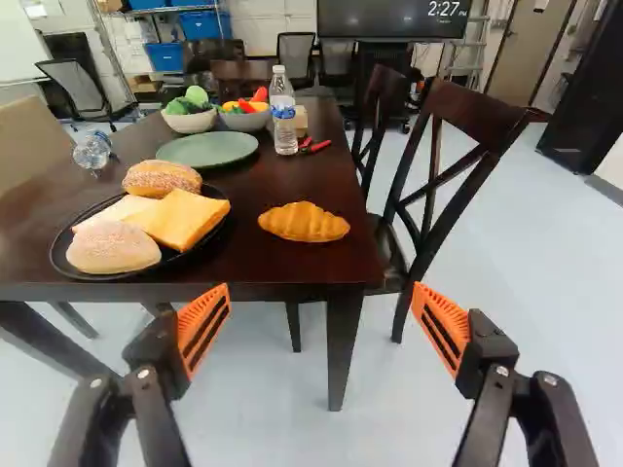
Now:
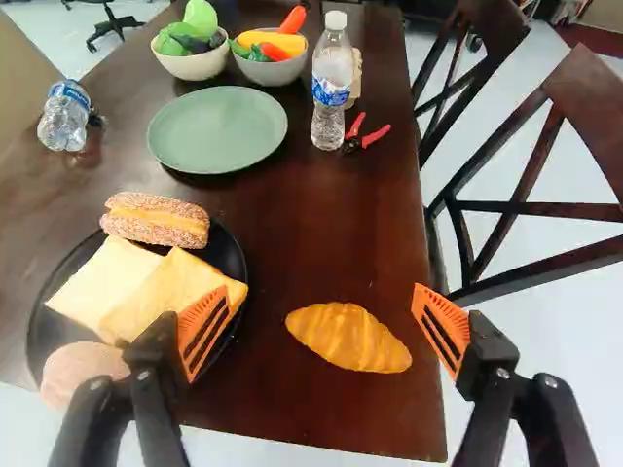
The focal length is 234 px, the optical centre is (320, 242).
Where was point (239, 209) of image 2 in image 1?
[223, 183]
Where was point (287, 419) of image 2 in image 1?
[259, 271]
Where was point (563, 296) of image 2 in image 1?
[530, 290]
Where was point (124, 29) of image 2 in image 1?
hidden
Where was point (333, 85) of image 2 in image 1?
[282, 104]
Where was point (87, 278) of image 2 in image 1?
[107, 214]
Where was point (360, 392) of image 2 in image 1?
[315, 254]
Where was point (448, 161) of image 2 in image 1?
hidden
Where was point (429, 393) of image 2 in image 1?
[366, 249]
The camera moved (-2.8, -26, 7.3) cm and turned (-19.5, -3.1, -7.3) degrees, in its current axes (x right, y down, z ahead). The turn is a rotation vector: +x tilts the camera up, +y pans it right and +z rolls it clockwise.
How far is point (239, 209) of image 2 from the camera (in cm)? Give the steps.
Same point in image 1: (223, 183)
Lens distortion: small
Corrected for the turn = (223, 183) rotated by (19.5, 3.1, 7.3) degrees = (237, 75)
Disparity in y = 75 − 209 = -134 px
Pixels from centre = 75 − 242 = -167 px
Depth = (focal length × move down − pixels from centre × move ahead) / disparity = (234 × (-26) − (-167) × 7.3) / (-134) = (-6084 − (-1219.1)) / (-134) = -4864.9 / (-134) = 36.3 cm
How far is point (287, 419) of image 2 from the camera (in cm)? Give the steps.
Same point in image 1: (259, 271)
Lens distortion: small
Corrected for the turn = (259, 271) rotated by (19.5, 3.1, 7.3) degrees = (273, 183)
Disparity in y = 183 − 419 = -236 px
Pixels from centre = 183 − 242 = -59 px
Depth = (focal length × move down − pixels from centre × move ahead) / disparity = (234 × (-26) − (-59) × 7.3) / (-236) = (-6084 − (-430.7)) / (-236) = -5653.3 / (-236) = 24.0 cm
